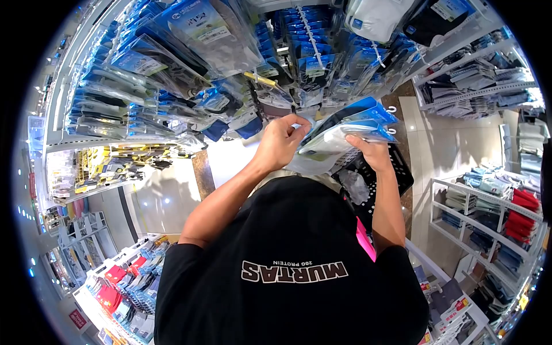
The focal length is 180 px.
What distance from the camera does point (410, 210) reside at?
5.132 feet

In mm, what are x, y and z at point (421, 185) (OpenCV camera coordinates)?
(1441, 12, 1491)

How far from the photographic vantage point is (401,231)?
35.6 centimetres

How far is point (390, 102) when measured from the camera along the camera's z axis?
1287mm

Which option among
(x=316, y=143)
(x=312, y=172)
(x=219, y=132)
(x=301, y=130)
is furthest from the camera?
(x=219, y=132)

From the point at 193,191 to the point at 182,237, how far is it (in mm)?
1632

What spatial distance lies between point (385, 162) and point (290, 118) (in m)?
0.222

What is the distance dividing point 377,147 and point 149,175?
2.548 metres

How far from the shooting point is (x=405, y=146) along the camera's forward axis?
4.611 ft

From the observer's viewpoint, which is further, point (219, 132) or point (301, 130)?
point (219, 132)

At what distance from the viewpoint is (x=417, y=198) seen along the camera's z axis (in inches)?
59.54

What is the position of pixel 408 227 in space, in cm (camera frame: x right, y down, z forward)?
(135.6, 48.5, 159.5)

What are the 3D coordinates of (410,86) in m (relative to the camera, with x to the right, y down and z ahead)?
(1.303, -1.037, 1.301)

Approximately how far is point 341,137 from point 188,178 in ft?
5.874

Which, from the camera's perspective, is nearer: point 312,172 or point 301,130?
point 301,130

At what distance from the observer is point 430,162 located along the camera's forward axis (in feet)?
4.689

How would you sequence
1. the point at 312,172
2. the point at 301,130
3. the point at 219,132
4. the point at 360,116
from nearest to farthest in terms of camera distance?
the point at 360,116 → the point at 301,130 → the point at 312,172 → the point at 219,132

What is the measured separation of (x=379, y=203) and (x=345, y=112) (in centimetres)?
23.8

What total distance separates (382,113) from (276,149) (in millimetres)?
196

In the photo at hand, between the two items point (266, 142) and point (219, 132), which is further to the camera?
point (219, 132)

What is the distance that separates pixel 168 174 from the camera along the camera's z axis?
1.756 m

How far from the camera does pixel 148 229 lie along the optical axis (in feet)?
7.002

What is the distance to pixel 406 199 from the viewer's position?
149.5cm
